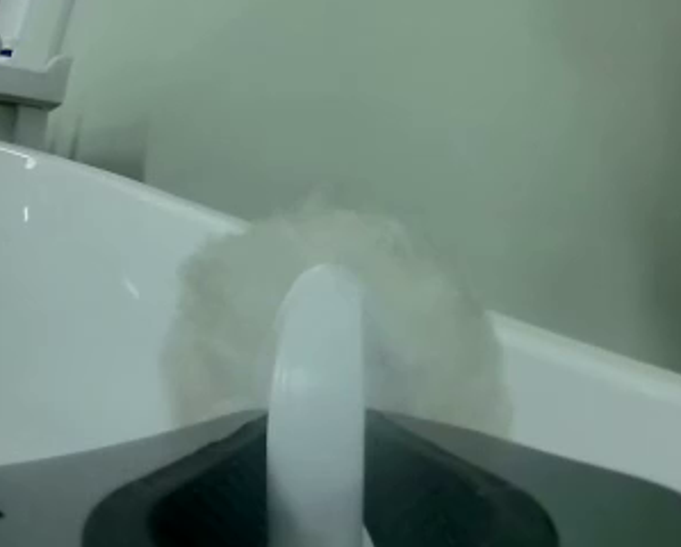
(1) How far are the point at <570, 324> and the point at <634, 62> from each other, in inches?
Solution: 10.1 in.
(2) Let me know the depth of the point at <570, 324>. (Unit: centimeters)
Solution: 28.6 cm.
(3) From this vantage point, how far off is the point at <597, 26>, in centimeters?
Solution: 23.6 cm.
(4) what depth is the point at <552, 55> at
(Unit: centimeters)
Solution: 26.2 cm.
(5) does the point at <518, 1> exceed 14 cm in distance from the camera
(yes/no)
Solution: Yes.
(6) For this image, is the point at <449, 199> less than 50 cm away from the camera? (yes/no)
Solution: Yes.
